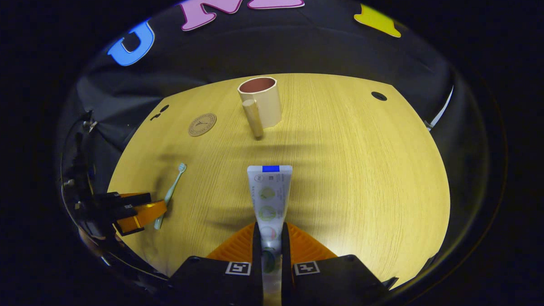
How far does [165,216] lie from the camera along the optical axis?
22.0 cm

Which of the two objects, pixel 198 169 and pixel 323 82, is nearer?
pixel 198 169

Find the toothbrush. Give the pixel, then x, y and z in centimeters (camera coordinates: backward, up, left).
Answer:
(170, 194), at (-24.6, -9.8, 22.0)

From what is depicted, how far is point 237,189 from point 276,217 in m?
0.141

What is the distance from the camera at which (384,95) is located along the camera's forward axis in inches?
13.22

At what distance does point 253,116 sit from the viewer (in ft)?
0.772

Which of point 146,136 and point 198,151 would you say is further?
point 146,136

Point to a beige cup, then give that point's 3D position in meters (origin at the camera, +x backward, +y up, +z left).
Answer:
[260, 101], at (-0.253, 0.108, 0.020)

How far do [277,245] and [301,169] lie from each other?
0.156 meters

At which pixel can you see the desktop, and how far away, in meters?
(364, 174), 0.214 meters

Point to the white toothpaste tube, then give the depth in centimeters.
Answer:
[269,197], 11.1 centimeters

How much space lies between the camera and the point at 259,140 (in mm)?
295

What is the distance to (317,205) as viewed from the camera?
0.658 ft

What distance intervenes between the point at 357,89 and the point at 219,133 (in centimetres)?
43.2

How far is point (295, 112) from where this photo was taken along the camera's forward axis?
1.081 ft

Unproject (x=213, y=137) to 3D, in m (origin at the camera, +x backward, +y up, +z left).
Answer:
(-0.324, 0.042, 0.138)

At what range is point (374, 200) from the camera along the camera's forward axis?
0.184 meters

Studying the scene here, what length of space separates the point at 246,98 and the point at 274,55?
294 millimetres

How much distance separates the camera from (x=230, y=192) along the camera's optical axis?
238 millimetres

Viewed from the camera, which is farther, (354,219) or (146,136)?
(146,136)

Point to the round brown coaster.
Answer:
(202,124)

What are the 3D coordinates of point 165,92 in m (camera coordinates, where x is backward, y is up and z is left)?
(-0.535, 0.363, 0.542)
